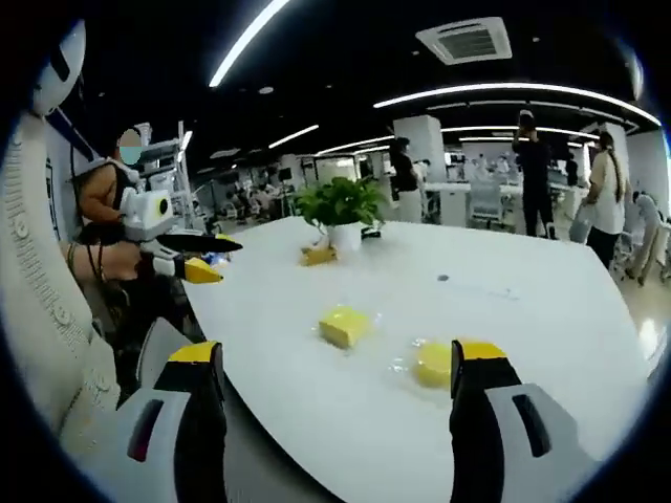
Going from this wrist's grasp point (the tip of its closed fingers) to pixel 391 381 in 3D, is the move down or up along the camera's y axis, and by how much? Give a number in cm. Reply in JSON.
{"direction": "down", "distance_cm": 17.3}

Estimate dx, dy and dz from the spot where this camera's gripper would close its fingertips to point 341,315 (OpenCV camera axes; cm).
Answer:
(-0.3, 9.4, 34.0)

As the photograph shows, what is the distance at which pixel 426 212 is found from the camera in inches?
130.03

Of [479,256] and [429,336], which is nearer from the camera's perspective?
[429,336]

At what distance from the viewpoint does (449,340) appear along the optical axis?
379 millimetres

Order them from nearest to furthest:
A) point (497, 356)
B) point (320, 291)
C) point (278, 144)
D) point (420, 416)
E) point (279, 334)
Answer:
1. point (497, 356)
2. point (420, 416)
3. point (279, 334)
4. point (320, 291)
5. point (278, 144)

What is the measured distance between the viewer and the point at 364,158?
17.443ft

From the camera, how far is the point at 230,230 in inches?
210.12

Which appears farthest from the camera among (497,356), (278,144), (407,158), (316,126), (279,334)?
(278,144)

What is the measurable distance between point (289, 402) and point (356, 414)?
114mm

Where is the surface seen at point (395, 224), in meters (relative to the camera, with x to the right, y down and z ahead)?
(0.352, -0.139, 1.296)

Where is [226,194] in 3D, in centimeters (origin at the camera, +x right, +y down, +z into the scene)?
(-308.9, -149.9, 552.8)

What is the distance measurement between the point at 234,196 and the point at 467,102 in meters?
6.575

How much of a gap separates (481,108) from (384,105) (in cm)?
268.7

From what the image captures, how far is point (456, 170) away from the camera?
489.9 cm

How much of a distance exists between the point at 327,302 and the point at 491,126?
6516 millimetres

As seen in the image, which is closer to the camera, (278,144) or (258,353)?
(258,353)

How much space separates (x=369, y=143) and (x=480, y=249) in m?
5.295

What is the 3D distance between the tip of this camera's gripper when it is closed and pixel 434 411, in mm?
260

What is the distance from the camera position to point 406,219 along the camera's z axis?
3216mm

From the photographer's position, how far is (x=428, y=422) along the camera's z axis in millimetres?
225

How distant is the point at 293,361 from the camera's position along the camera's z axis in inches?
15.70

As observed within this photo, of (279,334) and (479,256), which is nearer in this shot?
(279,334)

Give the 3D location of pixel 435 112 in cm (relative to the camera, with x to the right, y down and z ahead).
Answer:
(256.4, -353.0, 456.8)

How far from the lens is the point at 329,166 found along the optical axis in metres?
5.546

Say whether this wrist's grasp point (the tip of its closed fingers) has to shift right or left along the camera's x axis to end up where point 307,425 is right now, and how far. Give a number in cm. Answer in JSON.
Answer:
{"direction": "left", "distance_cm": 5.6}

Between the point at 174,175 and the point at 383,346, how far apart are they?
8.066ft
